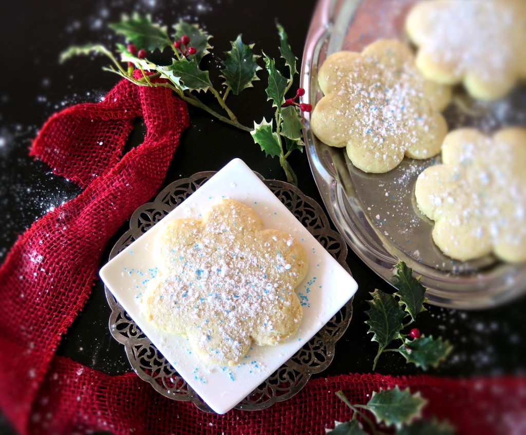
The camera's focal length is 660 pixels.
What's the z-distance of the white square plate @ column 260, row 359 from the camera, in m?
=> About 0.377 m.
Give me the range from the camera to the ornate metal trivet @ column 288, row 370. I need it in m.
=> About 0.388 m.
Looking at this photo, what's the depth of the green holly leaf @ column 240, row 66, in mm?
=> About 398 mm.
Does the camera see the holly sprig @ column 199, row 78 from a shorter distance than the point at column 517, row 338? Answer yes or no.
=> No.
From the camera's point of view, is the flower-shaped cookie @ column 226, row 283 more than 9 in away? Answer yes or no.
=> Yes.
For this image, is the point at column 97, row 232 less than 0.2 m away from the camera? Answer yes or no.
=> No.
